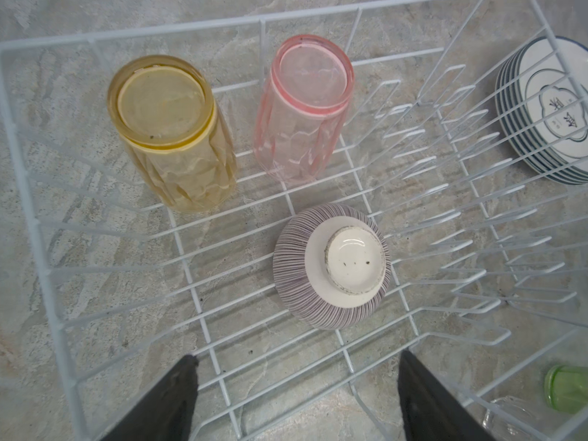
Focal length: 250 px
1. If you traced a finger across the picture starting from its left side, would it hit the yellow tumbler at <170, 129> after the pink tumbler at <304, 107>?
no
2. If you stuck a marker halfway between the pink tumbler at <304, 107> and the yellow tumbler at <170, 129>, which side of the marker would the pink tumbler at <304, 107> be on, right or left?
right
